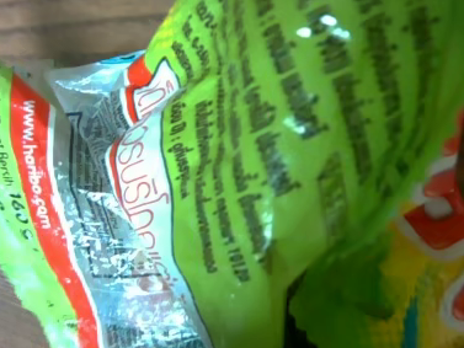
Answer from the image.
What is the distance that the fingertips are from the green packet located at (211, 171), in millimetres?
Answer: ~45 mm.
